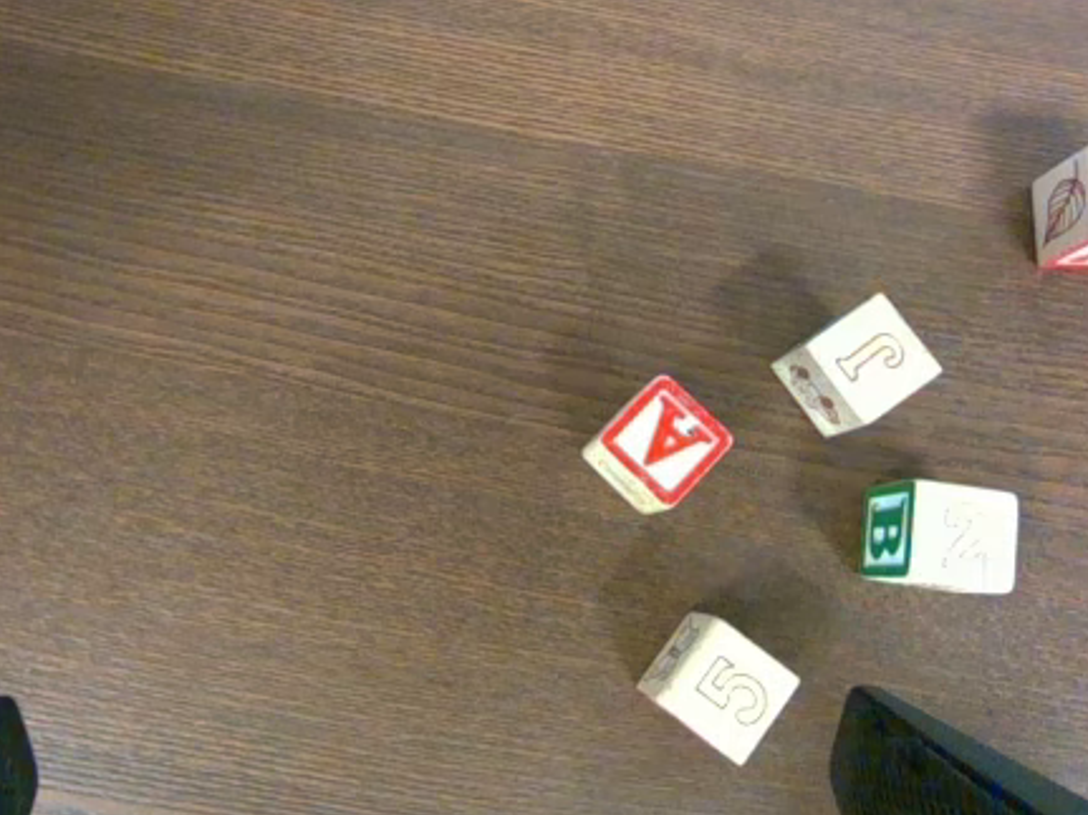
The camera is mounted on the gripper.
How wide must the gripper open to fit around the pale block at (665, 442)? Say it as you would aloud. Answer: four centimetres
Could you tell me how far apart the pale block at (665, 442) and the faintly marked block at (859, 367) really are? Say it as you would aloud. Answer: six centimetres
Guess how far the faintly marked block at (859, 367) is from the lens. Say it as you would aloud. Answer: twenty-five centimetres
